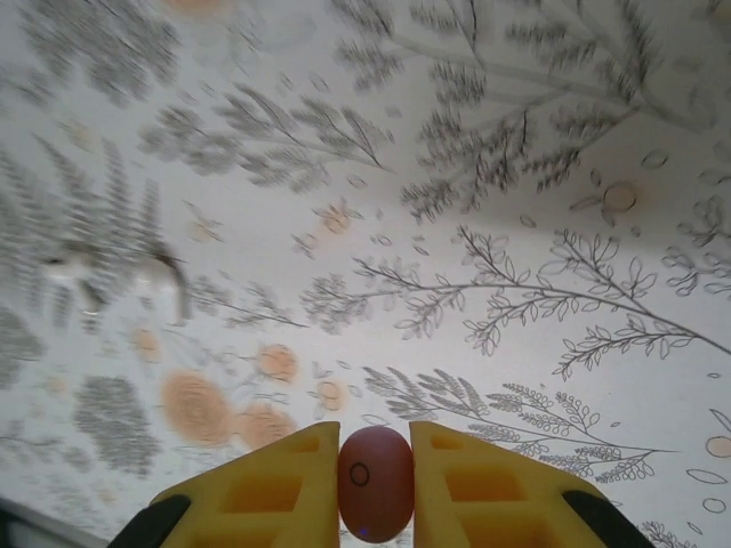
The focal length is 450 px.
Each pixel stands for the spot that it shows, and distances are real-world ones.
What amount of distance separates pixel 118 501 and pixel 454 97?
281mm

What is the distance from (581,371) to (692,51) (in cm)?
10.2

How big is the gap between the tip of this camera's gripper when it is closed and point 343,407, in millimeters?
99

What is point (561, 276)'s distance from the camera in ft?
0.49

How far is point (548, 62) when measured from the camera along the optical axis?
134mm

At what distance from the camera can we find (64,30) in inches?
7.42

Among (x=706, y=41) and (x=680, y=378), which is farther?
(x=680, y=378)

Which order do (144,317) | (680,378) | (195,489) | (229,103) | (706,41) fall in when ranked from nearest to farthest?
(195,489), (706,41), (680,378), (229,103), (144,317)

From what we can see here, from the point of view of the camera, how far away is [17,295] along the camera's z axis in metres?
0.24

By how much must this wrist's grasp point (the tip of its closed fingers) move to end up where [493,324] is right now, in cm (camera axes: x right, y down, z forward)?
(4.4, -1.7, 6.7)

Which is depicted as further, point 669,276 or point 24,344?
point 24,344

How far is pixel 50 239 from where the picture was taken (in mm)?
221

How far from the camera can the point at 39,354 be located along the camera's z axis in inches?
9.72

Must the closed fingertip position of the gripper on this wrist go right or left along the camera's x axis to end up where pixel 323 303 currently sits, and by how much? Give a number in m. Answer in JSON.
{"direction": "left", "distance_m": 0.019}

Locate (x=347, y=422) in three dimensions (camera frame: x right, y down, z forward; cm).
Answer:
(-0.9, 6.4, 19.1)

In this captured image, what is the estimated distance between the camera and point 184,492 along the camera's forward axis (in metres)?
0.06

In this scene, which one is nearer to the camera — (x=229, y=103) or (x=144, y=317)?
(x=229, y=103)

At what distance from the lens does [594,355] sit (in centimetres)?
15.1

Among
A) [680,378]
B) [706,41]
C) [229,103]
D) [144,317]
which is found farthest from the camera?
[144,317]

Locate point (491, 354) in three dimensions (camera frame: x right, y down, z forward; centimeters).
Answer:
(4.5, 3.0, 16.3)

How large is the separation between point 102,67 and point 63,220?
7.7 cm

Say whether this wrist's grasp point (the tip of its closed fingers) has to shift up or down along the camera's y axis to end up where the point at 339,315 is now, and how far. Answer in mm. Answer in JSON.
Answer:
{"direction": "up", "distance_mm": 19}

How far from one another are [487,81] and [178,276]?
0.494 ft

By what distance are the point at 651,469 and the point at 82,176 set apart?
26.3 centimetres

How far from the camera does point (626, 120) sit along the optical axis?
5.18 inches

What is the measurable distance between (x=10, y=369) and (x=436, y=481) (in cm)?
29.3

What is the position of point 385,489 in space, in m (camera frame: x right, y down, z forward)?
(0.003, 0.038, 0.078)
